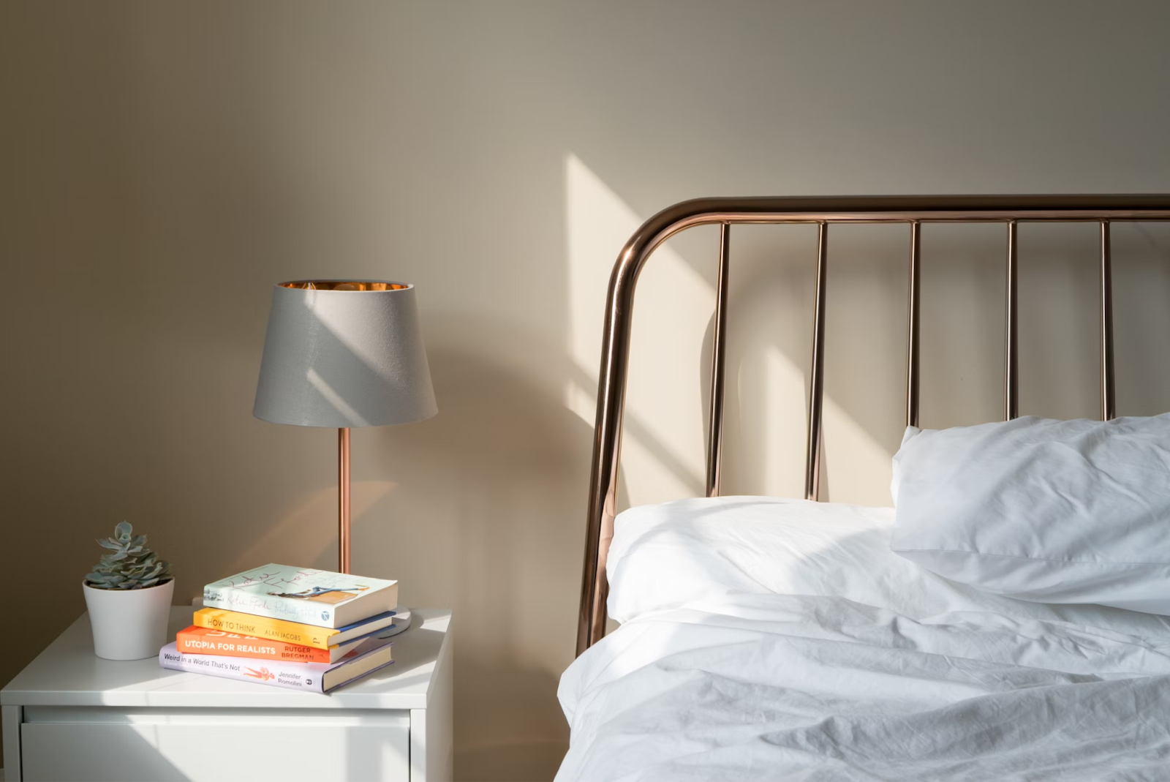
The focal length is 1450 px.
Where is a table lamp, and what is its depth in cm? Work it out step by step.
Position in the image: (343, 366)
Edge pixels: (343, 280), (345, 570)
Size in the image = √((345 − 343)² + (570 − 280)²) = 290 px
True size ≈ 34.4 cm
Distance from the camera = focal length × true size ÷ size in the image = 1450 × 34.4 ÷ 290 = 172.0 cm
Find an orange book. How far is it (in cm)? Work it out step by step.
Position in the image: (249, 647)
Edge pixels: (175, 639), (341, 655)
Size in the image = √((341 − 175)² + (655 − 639)²) = 167 px
True size ≈ 19.2 cm
Distance from the camera = focal length × true size ÷ size in the image = 1450 × 19.2 ÷ 167 = 166.7 cm
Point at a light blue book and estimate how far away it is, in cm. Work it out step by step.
Position in the image: (302, 595)
Edge pixels: (204, 590), (395, 600)
Size in the image = √((395 − 204)² + (600 − 590)²) = 191 px
True size ≈ 22.5 cm
Distance from the camera = focal length × true size ÷ size in the image = 1450 × 22.5 ÷ 191 = 170.8 cm
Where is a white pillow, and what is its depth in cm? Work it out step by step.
Position in the image: (793, 562)
Edge pixels: (616, 538), (1158, 618)
Size in the image = √((1158 − 616)² + (618 − 538)²) = 548 px
True size ≈ 61.5 cm
Distance from the camera = focal length × true size ÷ size in the image = 1450 × 61.5 ÷ 548 = 162.7 cm
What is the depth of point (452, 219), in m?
1.968
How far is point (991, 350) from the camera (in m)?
2.000
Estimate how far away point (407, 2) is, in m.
1.930
